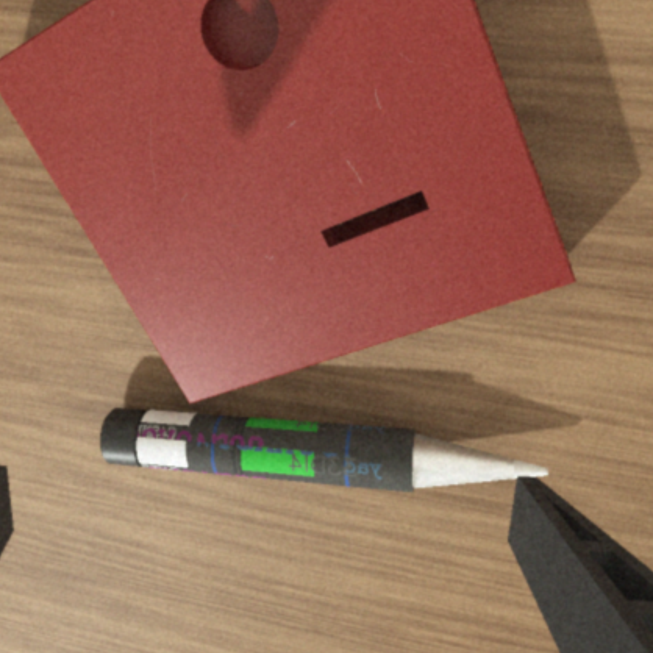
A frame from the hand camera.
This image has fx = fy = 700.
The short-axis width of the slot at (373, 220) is 0.4 cm.
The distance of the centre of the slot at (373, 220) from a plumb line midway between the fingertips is 4.9 cm.
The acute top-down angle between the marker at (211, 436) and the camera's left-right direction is 3 degrees.
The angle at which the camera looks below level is 60 degrees.
